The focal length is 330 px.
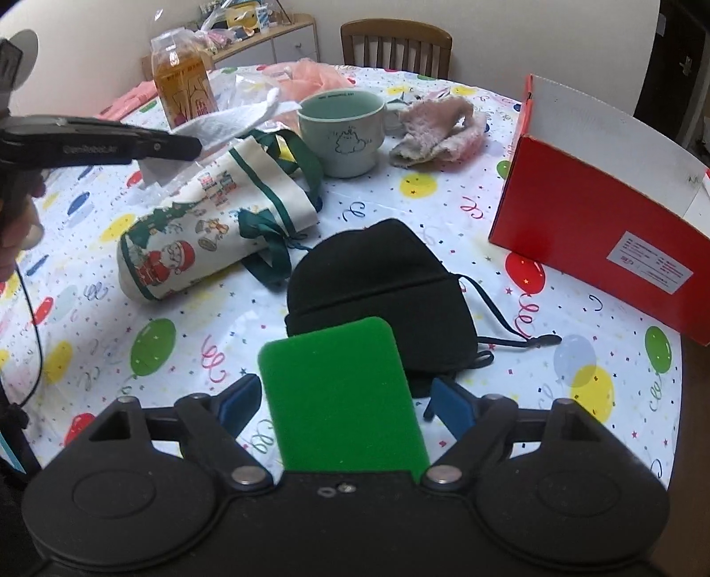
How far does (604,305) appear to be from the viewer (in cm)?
22.5

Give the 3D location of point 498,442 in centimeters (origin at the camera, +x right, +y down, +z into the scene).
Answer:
(3.6, 3.4, 6.9)

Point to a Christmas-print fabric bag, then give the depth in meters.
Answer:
[213, 222], 0.243 meters

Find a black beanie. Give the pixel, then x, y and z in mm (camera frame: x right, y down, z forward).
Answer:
[381, 283], at (22, -13, 219)

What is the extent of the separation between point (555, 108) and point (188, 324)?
0.455 meters

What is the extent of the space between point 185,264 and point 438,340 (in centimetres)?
19.6

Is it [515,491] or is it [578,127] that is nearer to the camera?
[515,491]

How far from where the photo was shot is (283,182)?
26.7 centimetres

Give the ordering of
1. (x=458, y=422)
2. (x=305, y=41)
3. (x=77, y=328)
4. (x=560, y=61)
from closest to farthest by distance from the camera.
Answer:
1. (x=458, y=422)
2. (x=77, y=328)
3. (x=560, y=61)
4. (x=305, y=41)

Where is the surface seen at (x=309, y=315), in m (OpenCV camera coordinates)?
(-0.025, 0.008, 0.212)

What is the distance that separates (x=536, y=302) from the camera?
0.761 feet

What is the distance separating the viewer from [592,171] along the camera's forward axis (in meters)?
0.162

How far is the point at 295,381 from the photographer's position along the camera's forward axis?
13.0cm

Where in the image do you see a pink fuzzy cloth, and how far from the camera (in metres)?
[439,129], 0.312 metres

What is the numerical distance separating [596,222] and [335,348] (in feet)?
0.694

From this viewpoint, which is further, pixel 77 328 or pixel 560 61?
pixel 560 61

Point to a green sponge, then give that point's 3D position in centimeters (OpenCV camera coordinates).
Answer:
(342,394), at (-0.2, 3.6, 12.8)

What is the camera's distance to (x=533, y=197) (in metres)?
0.210

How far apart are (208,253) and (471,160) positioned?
0.301m

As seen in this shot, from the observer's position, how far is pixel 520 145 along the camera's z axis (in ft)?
0.608

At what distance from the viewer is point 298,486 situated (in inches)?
2.10

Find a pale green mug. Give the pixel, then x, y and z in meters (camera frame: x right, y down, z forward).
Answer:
(343,133), at (-0.005, -0.154, 0.274)
